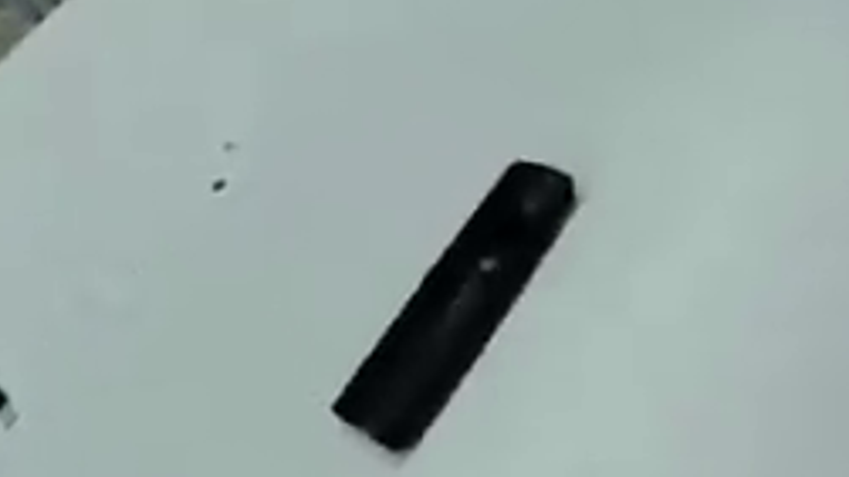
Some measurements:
grip width for the long black remote seen at (471,285) (mm) = 39
